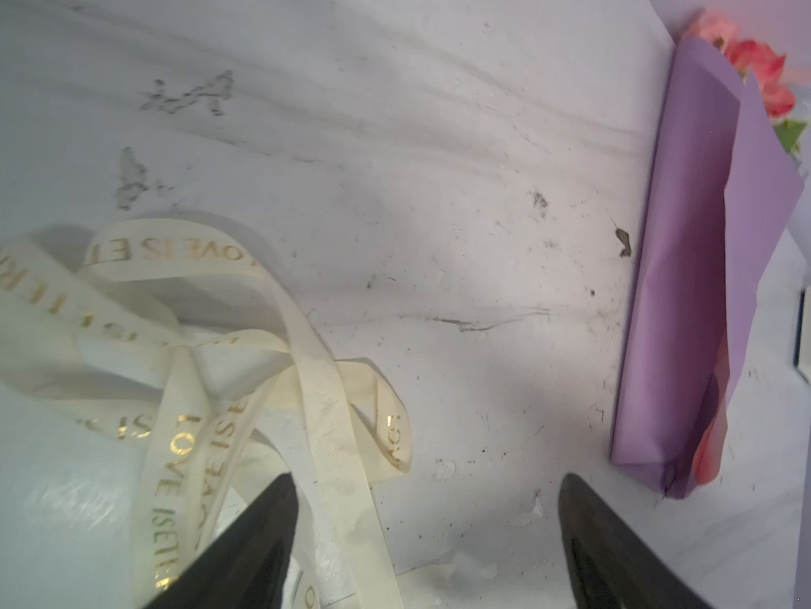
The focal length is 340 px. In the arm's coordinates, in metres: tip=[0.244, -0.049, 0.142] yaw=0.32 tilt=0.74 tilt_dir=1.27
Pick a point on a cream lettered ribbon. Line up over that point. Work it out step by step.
Cream lettered ribbon: at (35, 307)
Spot straight below the gripper: (328, 414)
Error right in the picture ≈ -0.127 m
Error up in the picture ≈ 0.055 m
Picture right, in the arm's axes = (cos(yaw), sin(yaw)) = (cos(0.32), sin(0.32)) = (0.949, 0.315)
Picture up, in the arm's axes = (-sin(yaw), cos(yaw)) = (-0.315, 0.949)
Move = error right × picture right + error up × picture up = -0.127 × (0.949, 0.315) + 0.055 × (-0.315, 0.949) = (-0.138, 0.012) m
Goal = tip + move = (0.244, -0.049) + (-0.138, 0.012) = (0.106, -0.037) m
Length of the move = √((-0.138)² + 0.012²) = 0.139 m
Lined up already (within 0.02 m)? 0.139 ≥ 0.02, so no
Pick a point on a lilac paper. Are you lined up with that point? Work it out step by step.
Lilac paper: at (738, 208)
Spot straight below the gripper: (328, 414)
Error right in the picture ≈ 0.381 m
Error up in the picture ≈ 0.162 m
Picture right, in the arm's axes = (cos(yaw), sin(yaw)) = (cos(0.32), sin(0.32)) = (0.949, 0.315)
Picture up, in the arm's axes = (-sin(yaw), cos(yaw)) = (-0.315, 0.949)
Move = error right × picture right + error up × picture up = 0.381 × (0.949, 0.315) + 0.162 × (-0.315, 0.949) = (0.311, 0.274) m
Goal = tip + move = (0.244, -0.049) + (0.311, 0.274) = (0.555, 0.225) m
Length of the move = √(0.311² + 0.274²) = 0.414 m
Lined up (within 0.02 m)? 0.414 ≥ 0.02, so no
